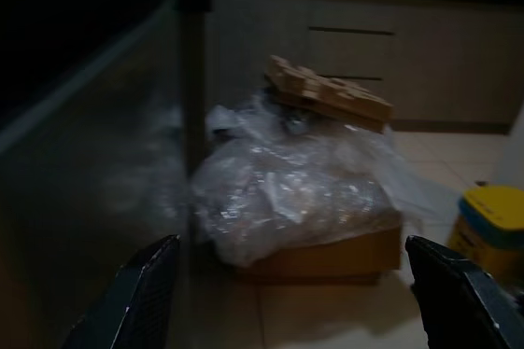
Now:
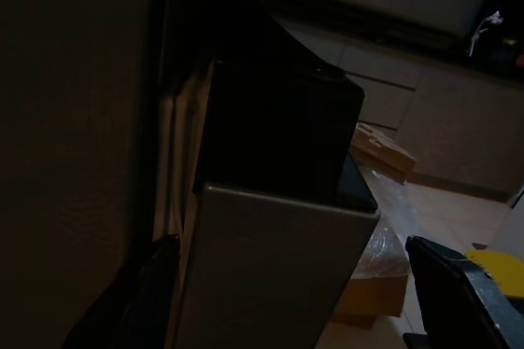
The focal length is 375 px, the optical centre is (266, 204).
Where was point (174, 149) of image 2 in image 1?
out of view
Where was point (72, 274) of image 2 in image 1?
out of view
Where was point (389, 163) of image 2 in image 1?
[366, 115]
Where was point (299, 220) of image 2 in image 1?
out of view
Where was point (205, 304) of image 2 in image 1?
out of view
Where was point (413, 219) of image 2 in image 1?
[399, 168]
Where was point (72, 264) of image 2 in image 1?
out of view
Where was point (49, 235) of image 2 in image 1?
out of view
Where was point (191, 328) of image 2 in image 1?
out of view
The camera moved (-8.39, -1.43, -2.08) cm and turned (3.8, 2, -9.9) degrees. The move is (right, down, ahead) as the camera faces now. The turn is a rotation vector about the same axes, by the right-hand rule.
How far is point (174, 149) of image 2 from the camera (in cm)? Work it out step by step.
In image 1: out of view, so can't triangulate
Estimated depth ≈ 9.4 cm
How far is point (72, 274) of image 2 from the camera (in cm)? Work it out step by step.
In image 1: out of view, so can't triangulate
Estimated depth ≈ 11.2 cm
